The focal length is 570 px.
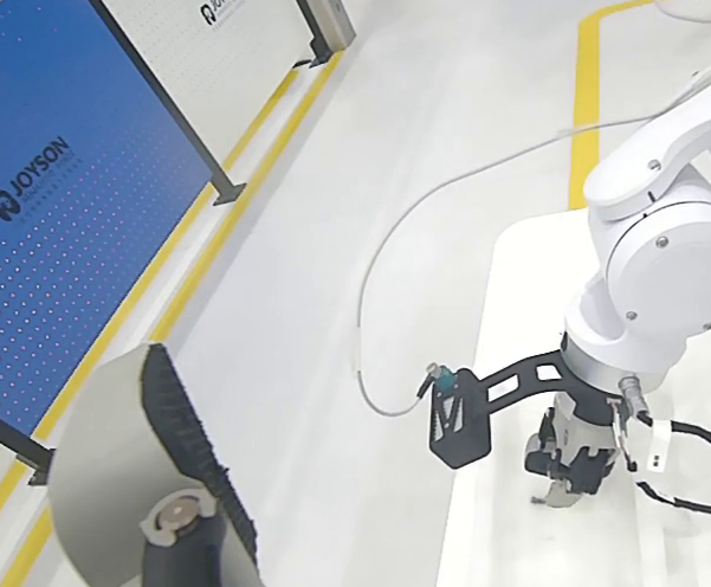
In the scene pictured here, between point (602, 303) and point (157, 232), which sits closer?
point (602, 303)

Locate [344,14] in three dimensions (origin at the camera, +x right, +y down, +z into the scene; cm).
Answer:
(-5.4, -183.1, 405.5)

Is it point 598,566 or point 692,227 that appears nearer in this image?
point 692,227

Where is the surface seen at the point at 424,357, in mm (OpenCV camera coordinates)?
(191, 181, 1605)

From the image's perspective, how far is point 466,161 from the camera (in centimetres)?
229.4

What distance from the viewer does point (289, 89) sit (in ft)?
12.584

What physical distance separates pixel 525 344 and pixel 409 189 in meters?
1.758

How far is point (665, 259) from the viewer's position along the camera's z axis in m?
0.261

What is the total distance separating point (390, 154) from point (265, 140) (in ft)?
3.265

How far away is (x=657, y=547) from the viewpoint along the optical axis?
0.394 m

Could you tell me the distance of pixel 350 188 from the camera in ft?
8.363

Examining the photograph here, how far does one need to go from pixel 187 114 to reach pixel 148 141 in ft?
1.132

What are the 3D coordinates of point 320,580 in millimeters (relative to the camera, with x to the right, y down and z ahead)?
(-88, 641, 1237)

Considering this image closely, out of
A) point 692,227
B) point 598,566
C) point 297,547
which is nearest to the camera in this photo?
point 692,227

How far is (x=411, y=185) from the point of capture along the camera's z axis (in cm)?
235.2

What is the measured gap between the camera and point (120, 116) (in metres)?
2.558

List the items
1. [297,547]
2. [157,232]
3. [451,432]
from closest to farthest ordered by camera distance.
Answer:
[451,432]
[297,547]
[157,232]

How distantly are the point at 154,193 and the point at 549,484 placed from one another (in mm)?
2465

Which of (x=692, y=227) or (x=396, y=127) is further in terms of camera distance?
(x=396, y=127)

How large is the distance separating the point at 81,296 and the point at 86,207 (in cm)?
33.6

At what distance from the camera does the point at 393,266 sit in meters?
1.999

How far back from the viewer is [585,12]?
2815 mm

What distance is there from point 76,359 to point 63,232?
45.1 cm
